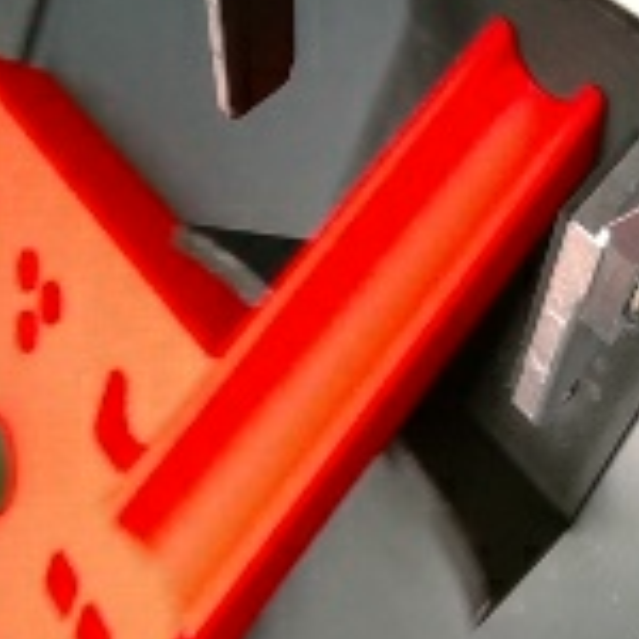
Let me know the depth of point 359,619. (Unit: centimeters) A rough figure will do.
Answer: Point 359,619 sits about 26 centimeters away.
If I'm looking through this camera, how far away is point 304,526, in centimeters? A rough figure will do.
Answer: Depth: 16 centimeters.
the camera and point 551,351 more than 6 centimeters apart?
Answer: Yes
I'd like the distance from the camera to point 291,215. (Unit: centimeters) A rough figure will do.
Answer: Maybe 27 centimeters.
